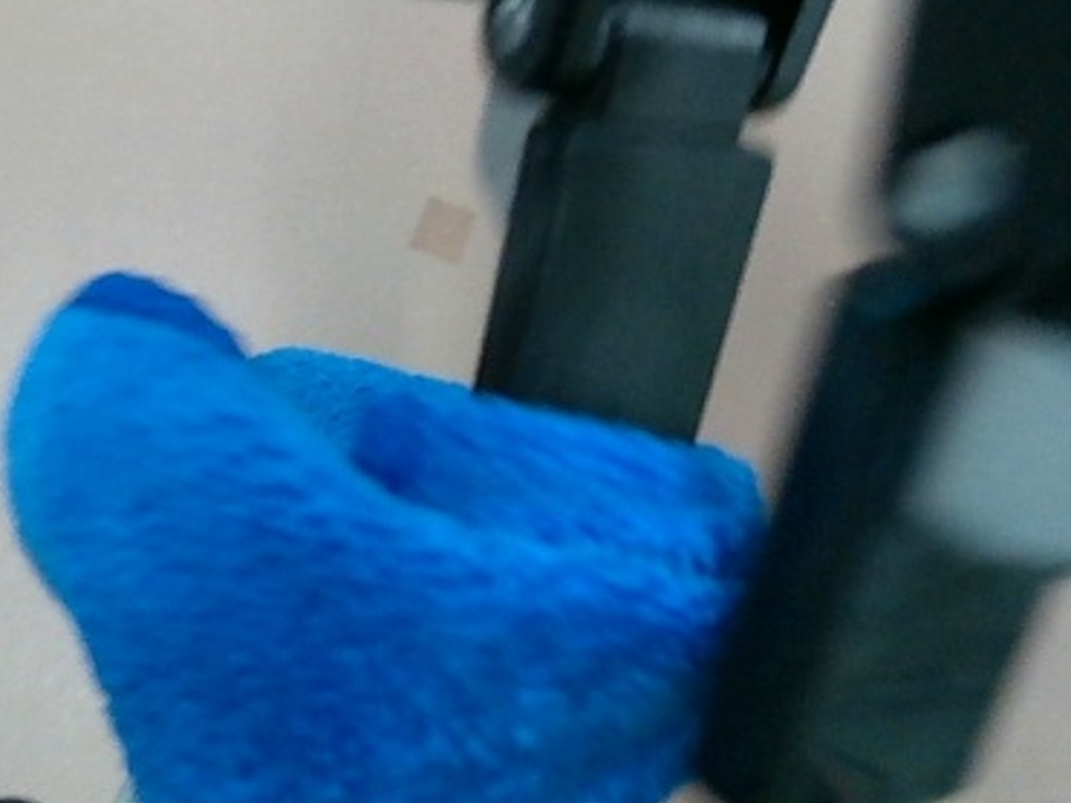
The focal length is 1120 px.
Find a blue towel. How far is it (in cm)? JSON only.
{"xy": [399, 619], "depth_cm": 7.8}
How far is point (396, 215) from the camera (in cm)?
52.7
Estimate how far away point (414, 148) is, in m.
0.545
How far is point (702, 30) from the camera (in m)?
0.128
